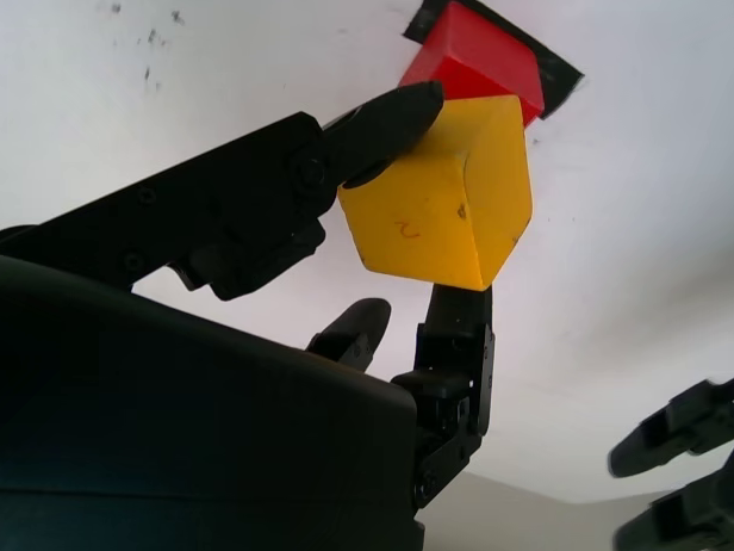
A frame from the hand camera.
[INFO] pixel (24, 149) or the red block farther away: pixel (24, 149)
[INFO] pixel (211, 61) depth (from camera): 24.5 centimetres
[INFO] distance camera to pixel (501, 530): 88.3 centimetres
